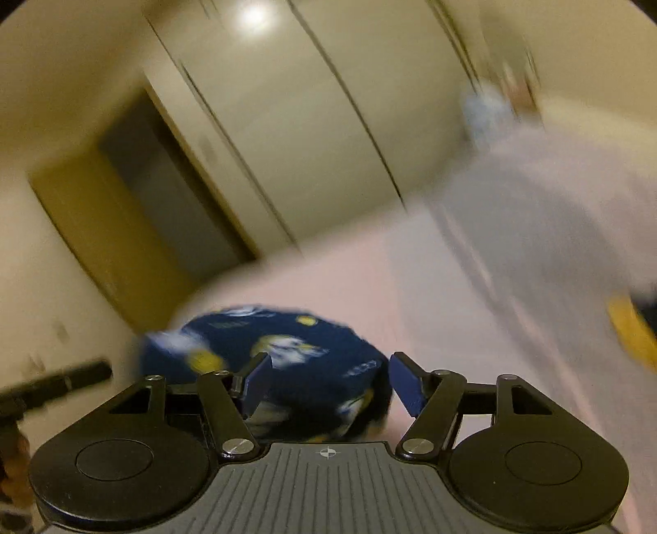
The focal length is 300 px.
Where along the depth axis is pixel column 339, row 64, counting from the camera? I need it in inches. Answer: about 60.1 in
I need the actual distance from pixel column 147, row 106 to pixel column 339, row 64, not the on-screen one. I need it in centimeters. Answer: about 148.2 cm
